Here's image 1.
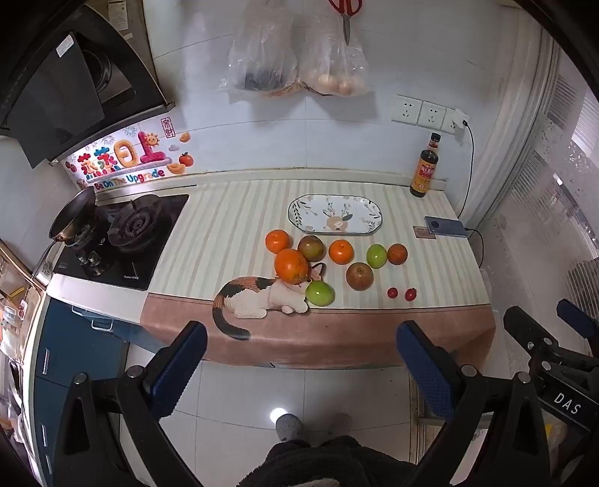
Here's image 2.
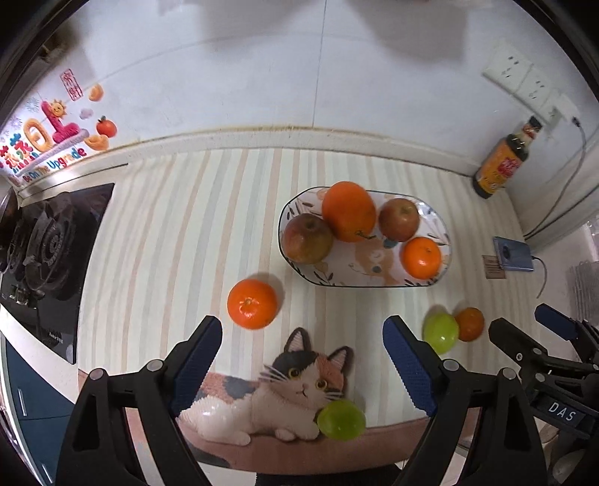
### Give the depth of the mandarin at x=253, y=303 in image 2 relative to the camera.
0.257 m

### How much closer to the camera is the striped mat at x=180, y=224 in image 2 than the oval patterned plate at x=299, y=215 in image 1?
0.331 m

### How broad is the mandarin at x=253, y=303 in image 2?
0.062 m

